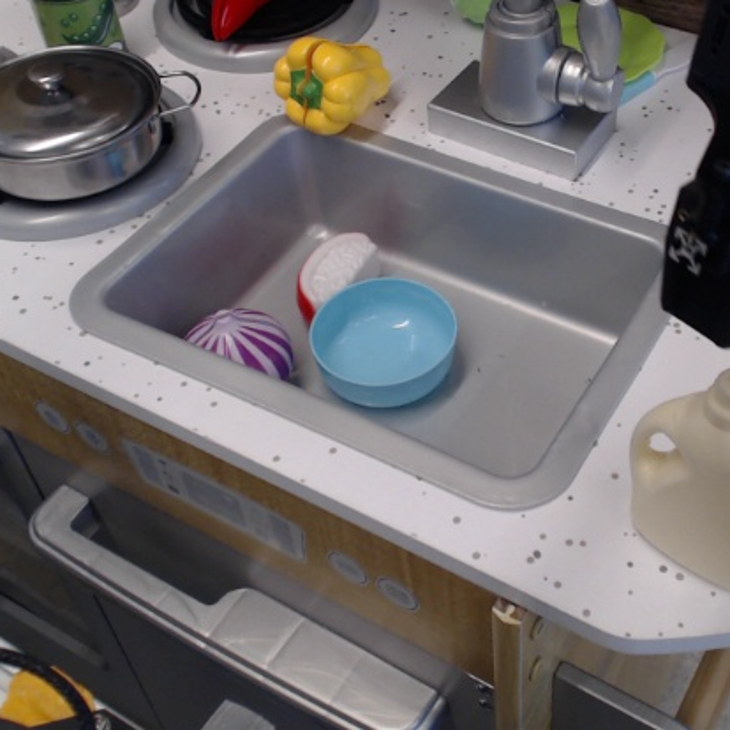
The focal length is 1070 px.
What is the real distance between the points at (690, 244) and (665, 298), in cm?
3.8
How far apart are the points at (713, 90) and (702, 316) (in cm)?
6.5
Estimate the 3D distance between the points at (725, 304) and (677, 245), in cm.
3.3
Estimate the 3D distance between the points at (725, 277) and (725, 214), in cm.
1.9
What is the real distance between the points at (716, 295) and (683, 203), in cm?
3.3
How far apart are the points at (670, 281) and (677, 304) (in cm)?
1.3
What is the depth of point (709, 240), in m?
0.27
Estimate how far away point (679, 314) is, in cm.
31.8
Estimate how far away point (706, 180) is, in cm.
26.2
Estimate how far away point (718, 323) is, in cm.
30.9
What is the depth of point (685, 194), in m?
0.28
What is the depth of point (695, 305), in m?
0.31
